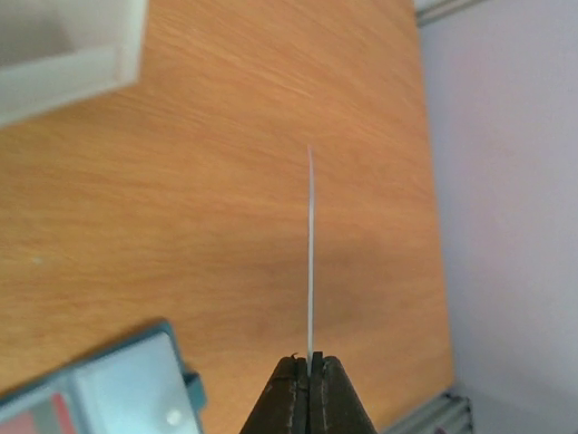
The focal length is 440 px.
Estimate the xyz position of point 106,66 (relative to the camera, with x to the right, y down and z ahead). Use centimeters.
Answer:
(-10.8, -8.9, 26.2)

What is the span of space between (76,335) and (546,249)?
0.681m

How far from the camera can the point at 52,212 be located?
0.867ft

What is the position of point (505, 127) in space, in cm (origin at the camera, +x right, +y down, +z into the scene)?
(37.3, -15.4, 73.7)

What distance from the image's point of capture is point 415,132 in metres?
0.735

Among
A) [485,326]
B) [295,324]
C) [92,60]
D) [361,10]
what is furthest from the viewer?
[485,326]

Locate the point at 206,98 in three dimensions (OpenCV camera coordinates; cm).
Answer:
(-7.0, -10.0, 37.6)

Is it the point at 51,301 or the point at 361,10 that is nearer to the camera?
the point at 51,301

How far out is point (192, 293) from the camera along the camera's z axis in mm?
333

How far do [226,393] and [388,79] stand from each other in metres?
0.528

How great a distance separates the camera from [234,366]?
0.353 metres

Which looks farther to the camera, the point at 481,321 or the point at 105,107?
the point at 481,321

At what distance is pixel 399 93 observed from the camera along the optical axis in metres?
0.707

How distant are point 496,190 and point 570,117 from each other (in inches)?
6.19

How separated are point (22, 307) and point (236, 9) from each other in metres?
0.323

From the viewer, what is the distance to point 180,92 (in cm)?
35.5

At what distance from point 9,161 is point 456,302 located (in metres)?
0.705

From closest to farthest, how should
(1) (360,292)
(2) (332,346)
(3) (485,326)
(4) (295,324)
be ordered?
(4) (295,324) → (2) (332,346) → (1) (360,292) → (3) (485,326)

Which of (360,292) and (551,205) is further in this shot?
(551,205)

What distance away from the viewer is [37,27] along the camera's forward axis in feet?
0.892

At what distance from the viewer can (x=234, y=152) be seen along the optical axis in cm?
39.1

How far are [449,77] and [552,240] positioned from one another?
1.149 feet

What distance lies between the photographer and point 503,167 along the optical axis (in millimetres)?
731
